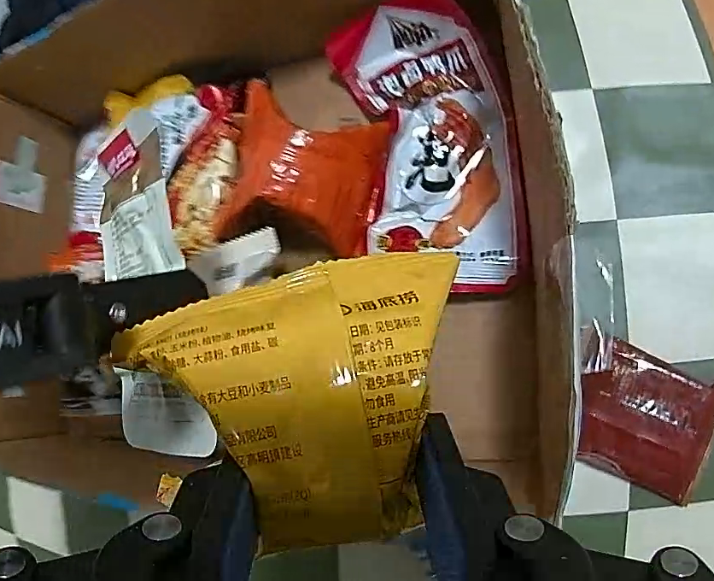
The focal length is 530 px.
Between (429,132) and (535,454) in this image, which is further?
(429,132)

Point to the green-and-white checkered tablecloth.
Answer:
(652,189)

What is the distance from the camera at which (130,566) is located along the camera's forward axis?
0.205 feet

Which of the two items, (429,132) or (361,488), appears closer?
(361,488)

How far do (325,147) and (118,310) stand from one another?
0.514ft

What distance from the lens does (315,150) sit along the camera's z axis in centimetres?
25.0

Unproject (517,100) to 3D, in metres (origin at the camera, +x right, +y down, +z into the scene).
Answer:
(0.072, -0.085, 0.217)

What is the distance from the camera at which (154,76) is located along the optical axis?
306mm

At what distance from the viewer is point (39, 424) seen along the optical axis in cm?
31.3

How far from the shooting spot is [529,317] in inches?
9.65

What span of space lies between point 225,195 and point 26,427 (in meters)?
0.216

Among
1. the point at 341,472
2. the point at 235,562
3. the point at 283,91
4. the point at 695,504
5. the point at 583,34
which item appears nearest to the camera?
the point at 235,562

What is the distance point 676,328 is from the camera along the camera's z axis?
9.08 inches

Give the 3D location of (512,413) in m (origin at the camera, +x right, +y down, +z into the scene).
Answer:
(0.075, 0.059, 0.242)

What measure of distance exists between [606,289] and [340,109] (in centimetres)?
17.7

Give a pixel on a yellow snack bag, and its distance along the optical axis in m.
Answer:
(318, 385), 0.096 m

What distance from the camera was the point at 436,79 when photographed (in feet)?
0.846

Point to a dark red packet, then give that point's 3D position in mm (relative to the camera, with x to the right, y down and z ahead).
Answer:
[642, 420], at (139, 63, 224)

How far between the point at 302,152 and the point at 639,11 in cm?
21.7

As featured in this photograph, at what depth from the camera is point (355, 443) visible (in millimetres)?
99
